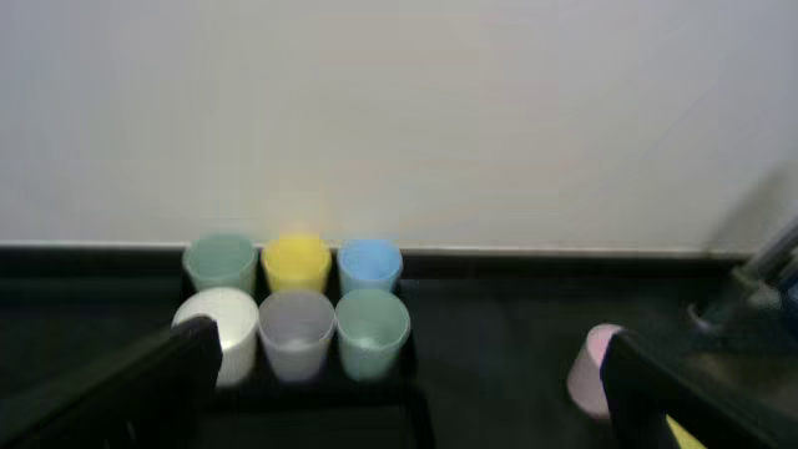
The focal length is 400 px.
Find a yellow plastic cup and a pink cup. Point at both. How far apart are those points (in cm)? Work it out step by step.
Yellow plastic cup: pixel (297, 260), depth ≈ 49.9 cm
Pink cup: pixel (586, 388), depth ≈ 45.6 cm
Difference in the image plane ≈ 36.7 cm
Depth difference = 49.9 - 45.6 = 4.3 cm
Total distance = sqrt(difference in the image plane^2 + depth difference^2) = sqrt(36.7^2 + 4.3^2) = 37.0 cm
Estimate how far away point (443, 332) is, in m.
0.531
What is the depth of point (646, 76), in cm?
46.1
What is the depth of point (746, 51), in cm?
45.5
